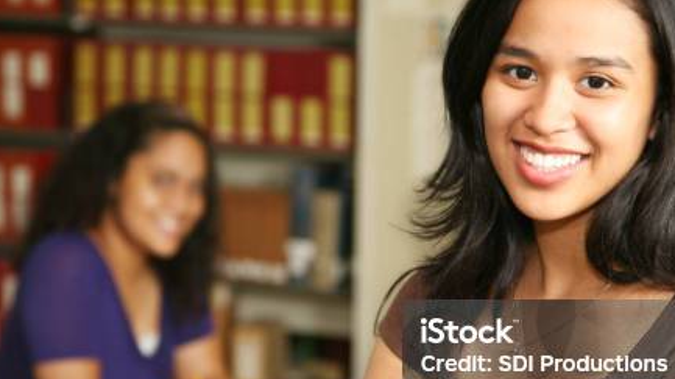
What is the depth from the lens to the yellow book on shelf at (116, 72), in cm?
410.9
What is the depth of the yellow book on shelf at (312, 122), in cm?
397.1
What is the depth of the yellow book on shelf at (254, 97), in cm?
402.0
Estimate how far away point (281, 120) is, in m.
4.000
